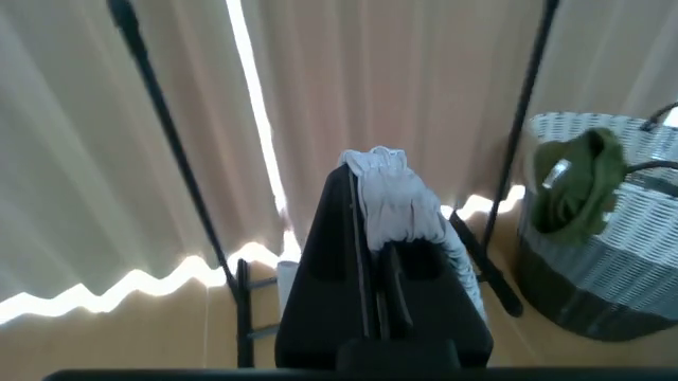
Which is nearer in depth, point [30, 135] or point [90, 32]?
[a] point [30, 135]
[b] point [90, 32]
[b]

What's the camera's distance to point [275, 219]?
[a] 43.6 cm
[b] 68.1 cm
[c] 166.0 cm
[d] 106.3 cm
[d]

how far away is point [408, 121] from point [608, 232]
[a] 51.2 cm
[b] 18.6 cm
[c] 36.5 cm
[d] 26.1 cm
[a]

